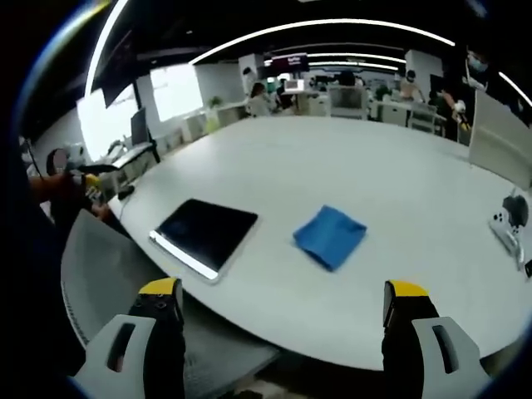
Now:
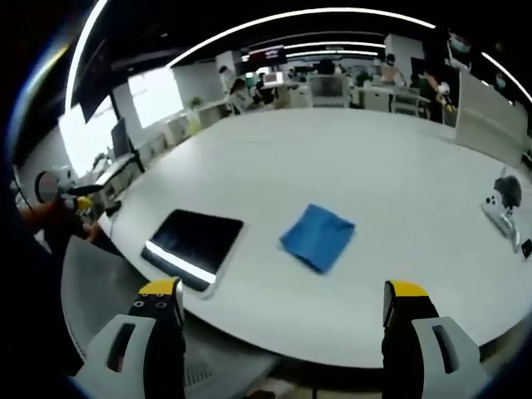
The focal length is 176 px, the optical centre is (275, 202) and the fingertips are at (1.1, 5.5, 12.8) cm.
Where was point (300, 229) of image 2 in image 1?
[313, 227]
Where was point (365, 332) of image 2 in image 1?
[366, 337]
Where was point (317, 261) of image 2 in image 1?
[328, 259]
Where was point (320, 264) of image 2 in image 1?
[330, 262]
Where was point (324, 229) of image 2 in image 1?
[337, 230]
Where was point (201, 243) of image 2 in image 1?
[213, 233]
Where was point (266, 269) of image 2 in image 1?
[276, 262]
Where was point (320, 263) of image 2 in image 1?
[330, 261]
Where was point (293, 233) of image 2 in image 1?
[306, 229]
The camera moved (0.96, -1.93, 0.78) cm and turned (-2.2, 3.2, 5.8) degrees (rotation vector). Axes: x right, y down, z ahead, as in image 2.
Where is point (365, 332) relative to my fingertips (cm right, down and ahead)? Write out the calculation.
In image 1: (366, 337)
Lens distortion: too large to triangulate
Depth by eye ≈ 14.8 cm
Right of the camera ≈ 10.9 cm
Down from the camera ≈ 15.8 cm
Offset = (right, down, depth) − fingertips = (10.9, 15.8, 14.8) − (1.1, 5.5, 12.8) = (9.8, 10.3, 2.0) cm
Between the fingers? no
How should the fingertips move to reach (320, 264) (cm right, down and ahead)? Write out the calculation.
In image 1: (330, 262)
Lens distortion: small
Without the rotation = (330, 262) rotated by (2.2, -3.2, -5.8) degrees = (324, 248)
Parallax in y = 248 − 264 = -16 px
Pixels from centre = 248 − 202 = 46 px
Depth = (focal length × move down − pixels from centre × move ahead) / parallax = (176 × (-1.93) − 46 × 0.78) / (-16) = (-339.68 − 35.88) / (-16) = -375.56 / (-16) = 23.5 cm
Right of the camera ≈ 6.5 cm
Down from the camera ≈ 8.9 cm
Offset = (right, down, depth) − fingertips = (6.5, 8.9, 23.5) − (1.1, 5.5, 12.8) = (5.4, 3.4, 10.7) cm
Between the fingers? no
